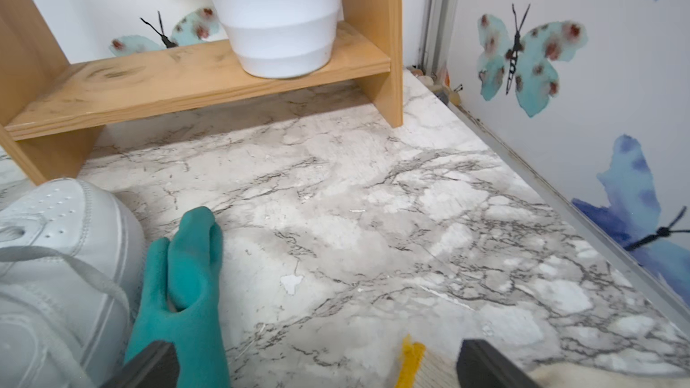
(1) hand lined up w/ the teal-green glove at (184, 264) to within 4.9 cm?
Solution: no
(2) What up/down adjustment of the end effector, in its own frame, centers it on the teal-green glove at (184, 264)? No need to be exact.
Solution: It's 3 cm down.
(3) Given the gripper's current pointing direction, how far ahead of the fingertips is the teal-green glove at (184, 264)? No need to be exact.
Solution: 8 cm along the approach axis.
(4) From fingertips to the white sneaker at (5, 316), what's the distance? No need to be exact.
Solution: I estimate 13 cm.
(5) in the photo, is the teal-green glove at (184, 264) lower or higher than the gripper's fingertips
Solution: The teal-green glove at (184, 264) is higher in the photo.
